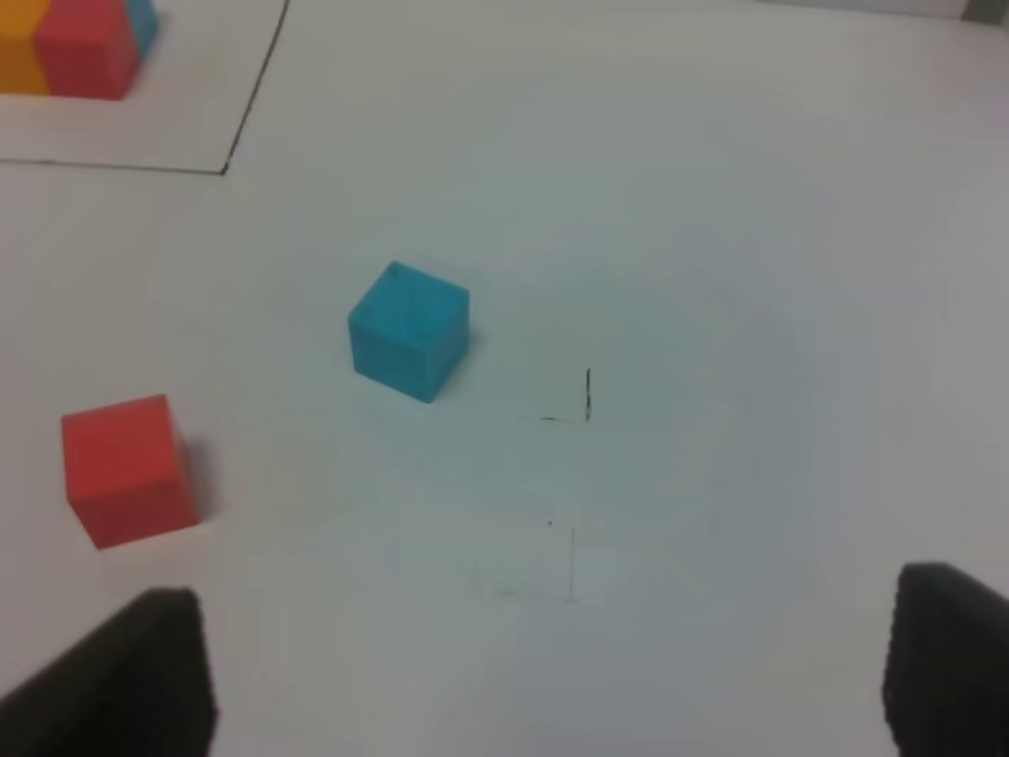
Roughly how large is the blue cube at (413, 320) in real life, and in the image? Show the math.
Actual size ~ 5.4 cm
Edge pixels: (385, 383), (434, 276)
Size in pixels = sqrt((434 - 385)**2 + (383 - 276)**2) = 118 px
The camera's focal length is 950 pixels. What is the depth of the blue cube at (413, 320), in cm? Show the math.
Distance from the camera = focal length * actual size / size in pixels = 950 * 5.4 / 118 = 43.5 cm
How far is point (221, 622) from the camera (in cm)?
37.0
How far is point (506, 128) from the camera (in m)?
0.57
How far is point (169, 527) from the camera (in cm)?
39.0
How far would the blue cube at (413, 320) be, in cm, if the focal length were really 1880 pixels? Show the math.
Distance from the camera = focal length * actual size / size in pixels = 1880 * 5.4 / 118 = 86.0 cm
